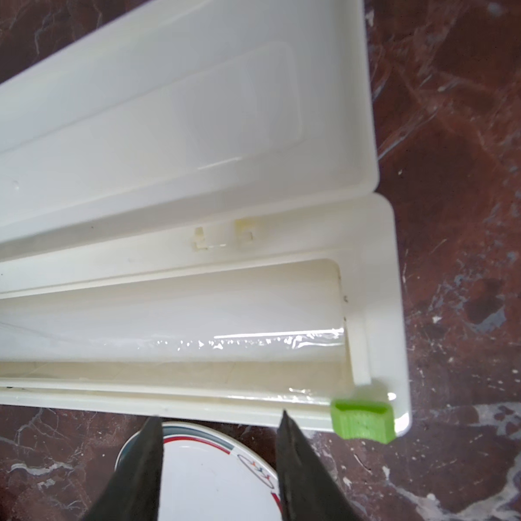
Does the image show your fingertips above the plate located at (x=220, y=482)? Yes
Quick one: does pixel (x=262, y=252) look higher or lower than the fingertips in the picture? Higher
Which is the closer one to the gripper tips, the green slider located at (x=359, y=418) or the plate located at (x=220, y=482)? The green slider
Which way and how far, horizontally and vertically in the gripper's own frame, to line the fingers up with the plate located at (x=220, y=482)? 1 mm to the right and 183 mm down
